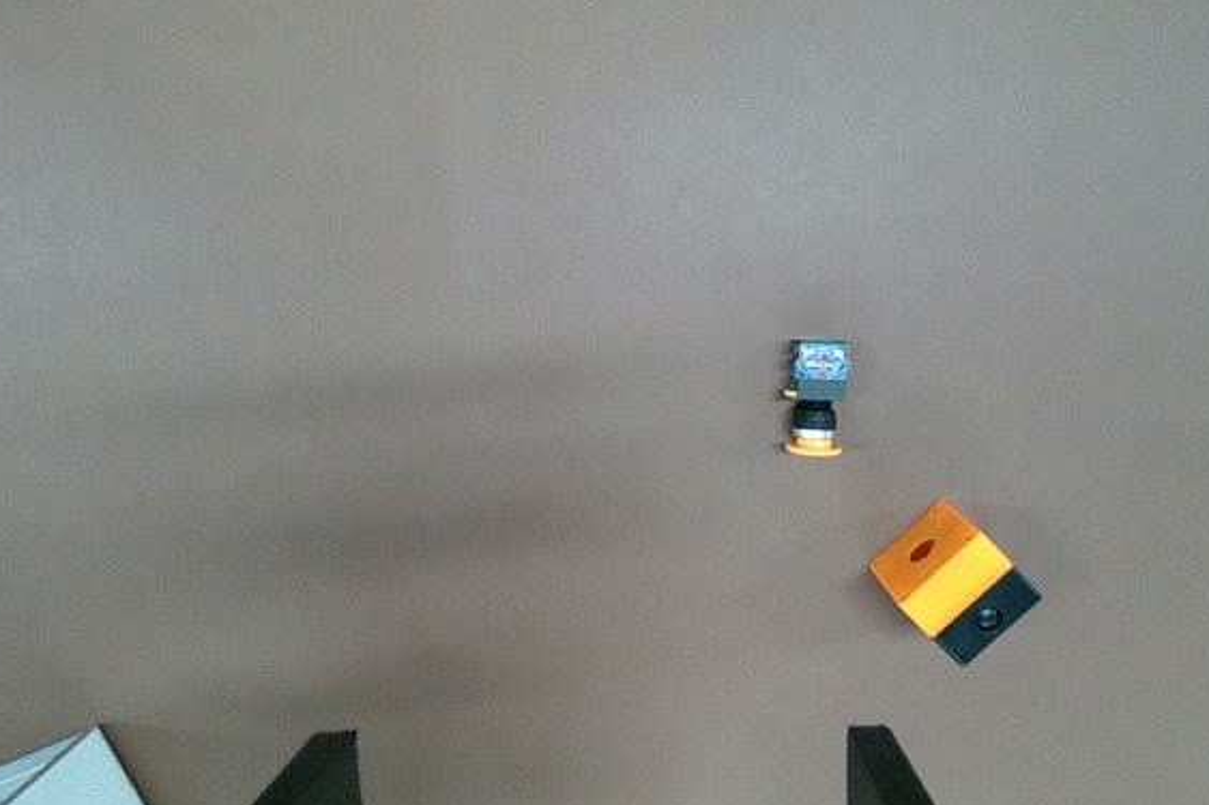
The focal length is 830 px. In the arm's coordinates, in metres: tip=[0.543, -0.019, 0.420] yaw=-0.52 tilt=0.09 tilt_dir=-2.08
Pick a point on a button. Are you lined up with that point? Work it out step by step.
Button: pixel (819, 400)
Spot straight below the gripper: (635, 404)
Gap right in the image ≈ 0.124 m
Gap up in the image ≈ 0.004 m
Image right, in the arm's axes = (cos(yaw), sin(yaw)) = (cos(-0.52), sin(-0.52)) = (0.868, -0.497)
Image up, in the arm's axes = (-sin(yaw), cos(yaw)) = (0.497, 0.868)
Move = gap right × image right + gap up × image up = 0.124 × (0.868, -0.497) + 0.004 × (0.497, 0.868) = (0.110, -0.058) m
New position = tip + move = (0.543, -0.019) + (0.110, -0.058) = (0.653, -0.077) m
Distance to move = √(0.110² + (-0.058)²) = 0.124 m
Lined up (within 0.02 m)? 0.124 ≥ 0.02, so no
